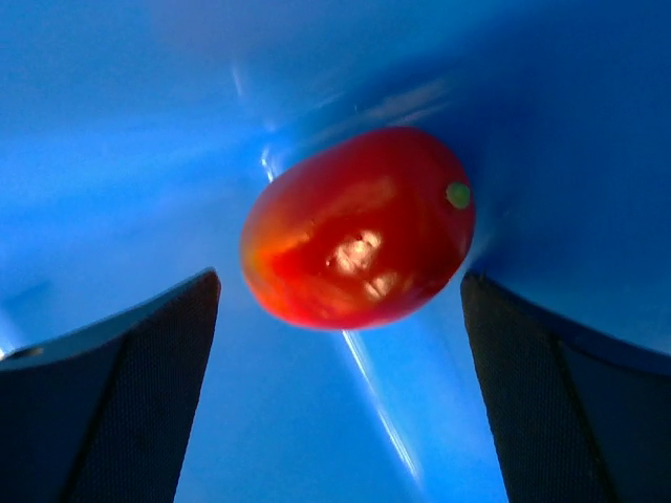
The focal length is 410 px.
Tell me the distance from the viewpoint to the small oval toy tomato near (356, 225). [metres]
0.12 meters
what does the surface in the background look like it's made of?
smooth, shiny plastic, by the look of it
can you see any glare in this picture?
yes, there are bright shiny reflections.
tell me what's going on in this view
a glossy red, oval, tomato-like object with a small green dot near one end is resting on a blue surface. two dark gripper fingers reach in from the bottom left and bottom right, and they're open.
What is the depth value of point (340, 186)? [metres]
0.12 meters
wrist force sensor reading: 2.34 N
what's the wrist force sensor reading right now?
2.34 N
